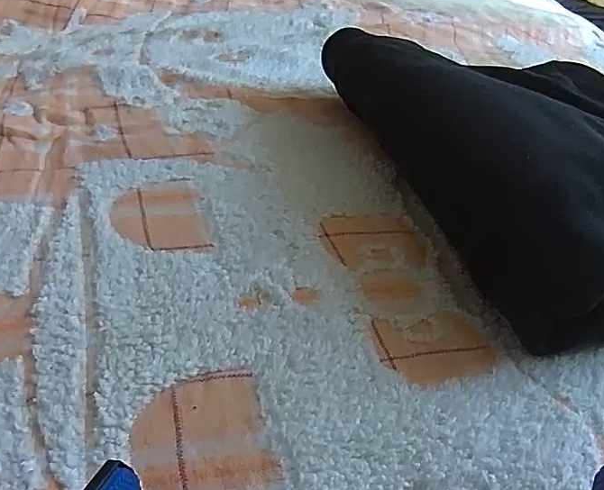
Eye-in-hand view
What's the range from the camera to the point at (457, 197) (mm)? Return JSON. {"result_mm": 239}
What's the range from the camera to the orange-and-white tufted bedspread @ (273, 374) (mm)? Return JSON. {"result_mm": 191}
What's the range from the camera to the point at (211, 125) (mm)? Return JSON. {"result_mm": 331}
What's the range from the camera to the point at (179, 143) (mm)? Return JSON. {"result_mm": 312}
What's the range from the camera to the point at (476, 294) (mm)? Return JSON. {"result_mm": 235}
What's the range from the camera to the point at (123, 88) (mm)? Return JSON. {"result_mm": 367}
